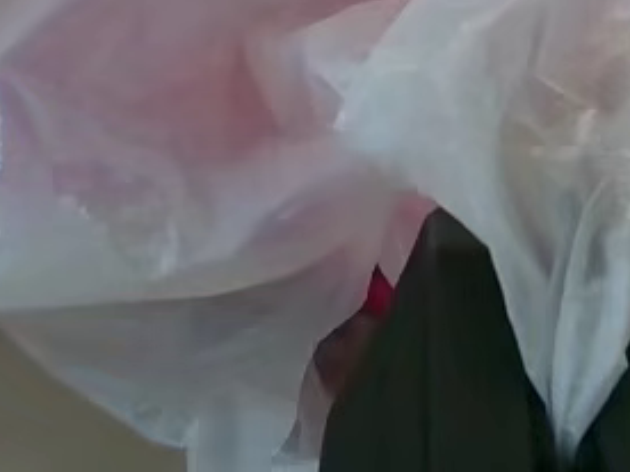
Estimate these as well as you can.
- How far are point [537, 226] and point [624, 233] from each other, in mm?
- About 7 mm
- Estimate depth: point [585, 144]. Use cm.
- About 7.2 cm
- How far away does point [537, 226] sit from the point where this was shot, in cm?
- About 6.9 cm
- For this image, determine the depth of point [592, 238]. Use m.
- About 0.067 m
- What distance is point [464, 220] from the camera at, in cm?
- About 7.2 cm
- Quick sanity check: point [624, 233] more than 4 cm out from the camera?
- Yes
